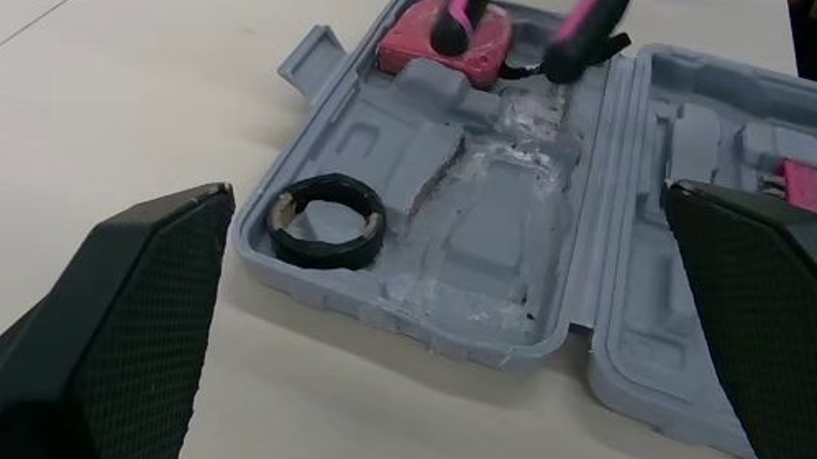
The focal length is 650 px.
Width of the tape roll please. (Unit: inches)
approx. 1.7 inches
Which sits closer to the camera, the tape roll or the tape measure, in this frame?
the tape roll
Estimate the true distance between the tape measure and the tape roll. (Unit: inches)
approx. 5.3 inches
